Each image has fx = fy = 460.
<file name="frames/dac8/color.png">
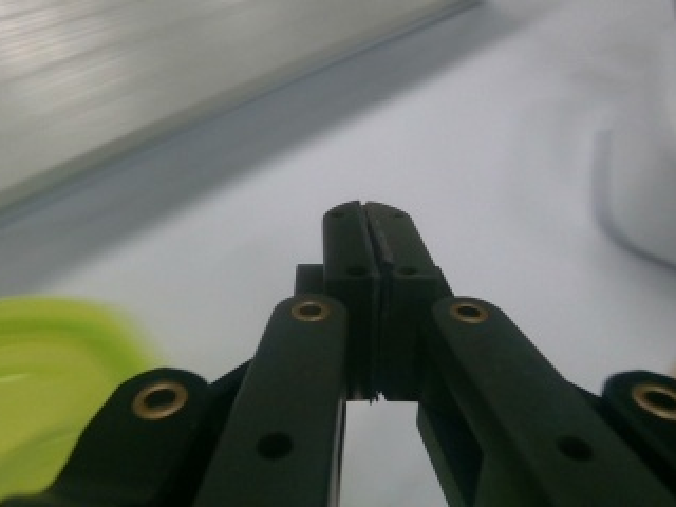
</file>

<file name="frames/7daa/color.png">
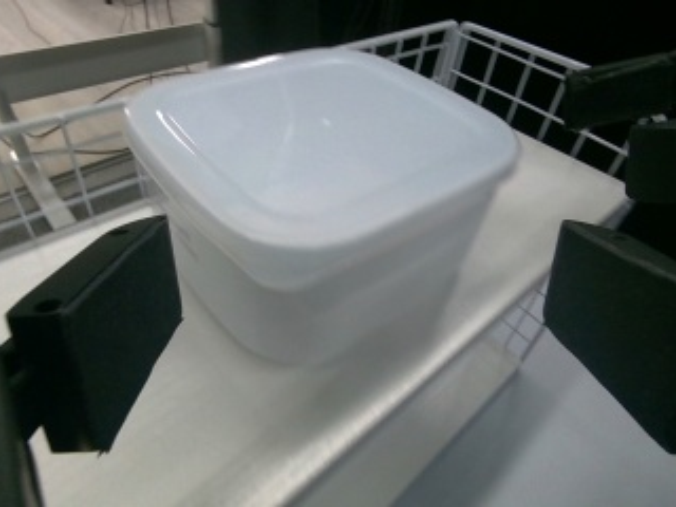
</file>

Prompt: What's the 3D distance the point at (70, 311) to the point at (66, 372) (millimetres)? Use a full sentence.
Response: The Euclidean distance from the point at (70, 311) to the point at (66, 372) measures 9 millimeters.

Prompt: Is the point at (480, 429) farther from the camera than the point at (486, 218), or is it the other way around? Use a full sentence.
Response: Of the point at (480, 429) and the point at (486, 218), the camera is farther from the point at (480, 429).

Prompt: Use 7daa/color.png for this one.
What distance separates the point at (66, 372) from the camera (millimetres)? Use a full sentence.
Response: The picture puts the point at (66, 372) at a depth of 65 millimeters.

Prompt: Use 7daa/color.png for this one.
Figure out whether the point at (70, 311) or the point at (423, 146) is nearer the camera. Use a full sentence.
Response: Measured from the camera, the closer of the point at (423, 146) and the point at (70, 311) is the point at (70, 311).

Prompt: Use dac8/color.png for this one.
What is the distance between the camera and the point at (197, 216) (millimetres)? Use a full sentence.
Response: Judging by eye, the point at (197, 216) is 212 millimeters from the camera.

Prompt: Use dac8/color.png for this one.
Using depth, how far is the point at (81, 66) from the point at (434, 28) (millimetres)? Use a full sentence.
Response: In the real scene, the point at (81, 66) and the point at (434, 28) are separated by 229 millimeters, point to point.

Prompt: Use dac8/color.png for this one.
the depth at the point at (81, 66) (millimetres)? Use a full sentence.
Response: Along the camera's viewing axis, the point at (81, 66) is 235 millimeters out.

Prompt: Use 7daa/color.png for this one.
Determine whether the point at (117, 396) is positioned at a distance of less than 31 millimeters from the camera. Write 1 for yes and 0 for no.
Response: 0

